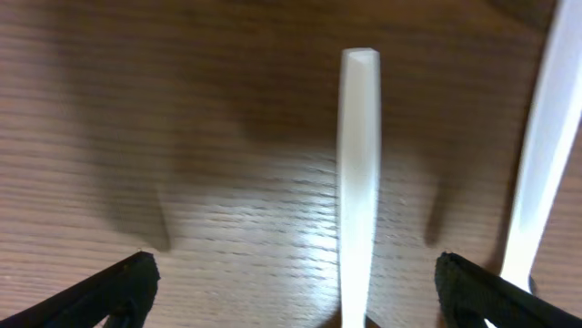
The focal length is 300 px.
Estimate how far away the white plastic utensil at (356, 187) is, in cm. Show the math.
Real span ≈ 1.2 cm
Opposite edges: (338, 187), (377, 188)
Apparent span = sqrt((377 - 338)^2 + (188 - 187)^2) = 39 px
Depth = focal length * real span / apparent span = 300 * 1.2 / 39 = 9.2 cm
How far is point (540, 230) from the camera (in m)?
0.10
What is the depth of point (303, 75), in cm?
7.9
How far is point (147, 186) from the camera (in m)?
0.09
